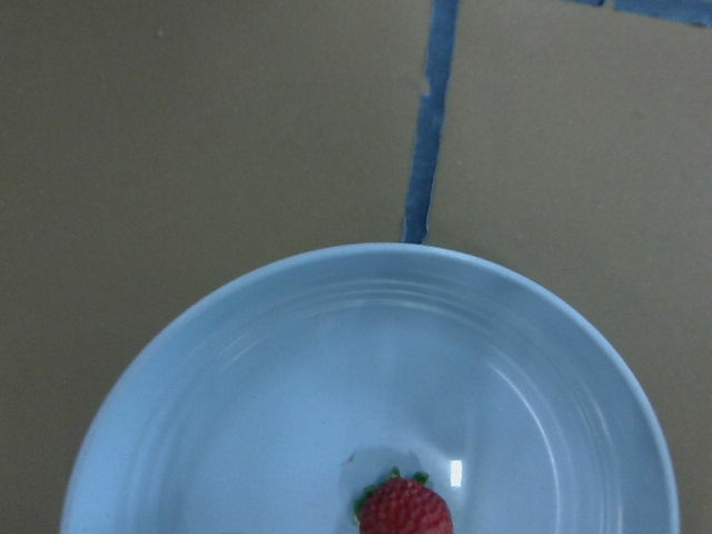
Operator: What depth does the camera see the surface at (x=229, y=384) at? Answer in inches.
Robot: approx. 7.0 in
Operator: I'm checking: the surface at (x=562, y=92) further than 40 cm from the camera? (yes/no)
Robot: no
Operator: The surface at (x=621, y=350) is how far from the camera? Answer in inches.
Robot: approx. 7.7 in
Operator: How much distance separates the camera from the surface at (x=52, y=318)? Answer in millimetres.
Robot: approx. 179 mm
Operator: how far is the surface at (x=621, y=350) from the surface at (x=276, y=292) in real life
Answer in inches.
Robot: approx. 5.2 in
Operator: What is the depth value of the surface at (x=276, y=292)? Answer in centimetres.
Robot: approx. 16.6 cm
